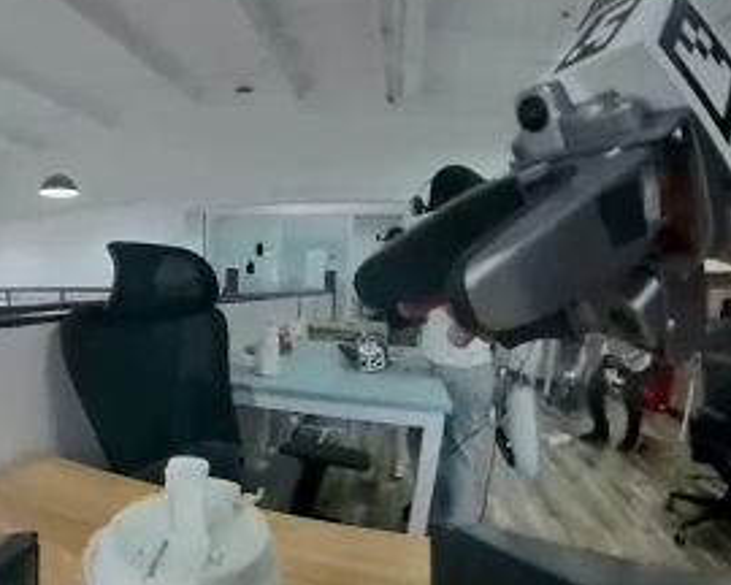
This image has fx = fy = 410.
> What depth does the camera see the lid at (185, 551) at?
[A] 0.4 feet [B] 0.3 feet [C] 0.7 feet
A
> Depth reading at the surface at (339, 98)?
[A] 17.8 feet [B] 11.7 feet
A
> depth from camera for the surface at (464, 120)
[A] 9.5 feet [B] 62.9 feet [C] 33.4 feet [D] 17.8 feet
D
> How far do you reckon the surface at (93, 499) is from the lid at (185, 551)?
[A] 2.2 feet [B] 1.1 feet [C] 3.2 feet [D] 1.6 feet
D
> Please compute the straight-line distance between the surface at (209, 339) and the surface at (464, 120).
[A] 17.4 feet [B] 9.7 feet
A
